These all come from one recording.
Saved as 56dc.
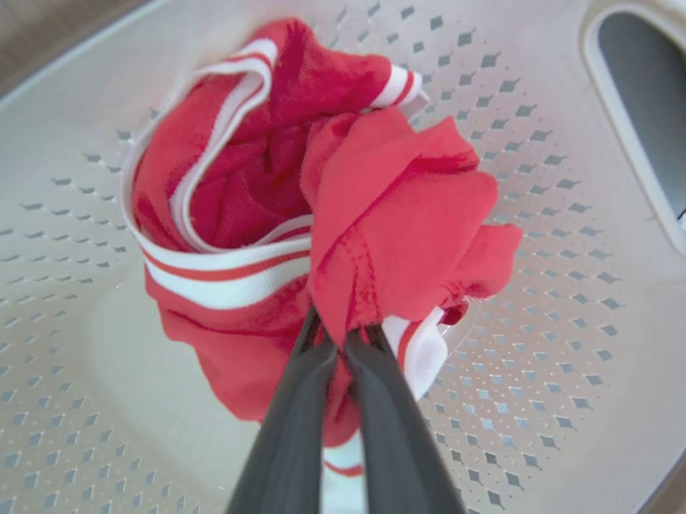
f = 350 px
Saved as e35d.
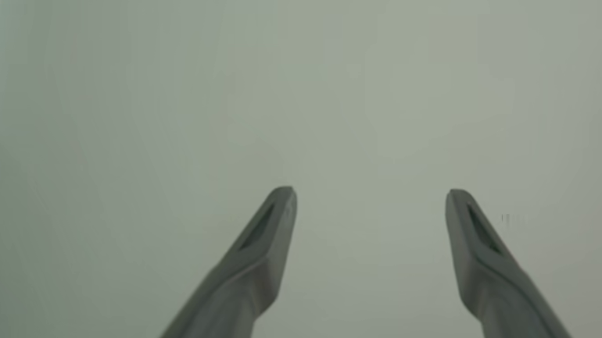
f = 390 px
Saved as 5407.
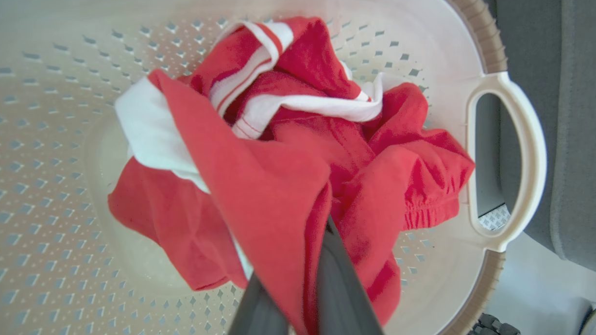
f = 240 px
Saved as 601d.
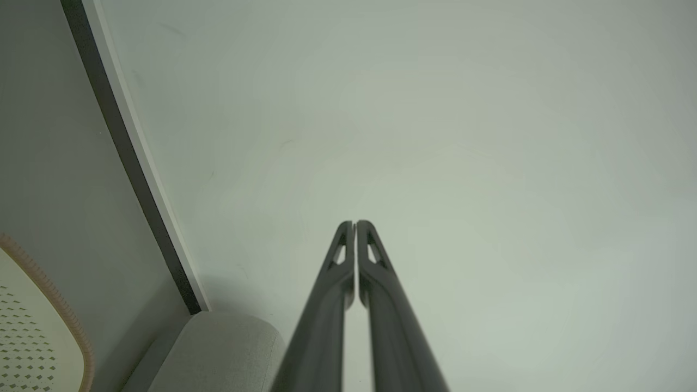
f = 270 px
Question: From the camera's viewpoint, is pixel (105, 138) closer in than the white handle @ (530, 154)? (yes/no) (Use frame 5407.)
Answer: No.

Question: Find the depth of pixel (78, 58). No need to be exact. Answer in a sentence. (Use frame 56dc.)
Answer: Pixel (78, 58) appears at a camera distance of 0.09 m.

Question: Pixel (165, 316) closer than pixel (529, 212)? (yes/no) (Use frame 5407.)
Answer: No.

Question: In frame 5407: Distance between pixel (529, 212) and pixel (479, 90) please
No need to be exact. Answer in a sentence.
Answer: Pixel (479, 90) lies at a distance from pixel (529, 212) of about 0.07 m.

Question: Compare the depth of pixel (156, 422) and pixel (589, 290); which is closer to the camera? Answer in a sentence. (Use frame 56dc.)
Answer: Of pixel (156, 422) and pixel (589, 290), the lower depth value goes to pixel (589, 290).

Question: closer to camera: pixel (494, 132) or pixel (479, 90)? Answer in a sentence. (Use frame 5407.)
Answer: Pixel (494, 132) and pixel (479, 90) differ in depth, and the closer of them is pixel (479, 90).

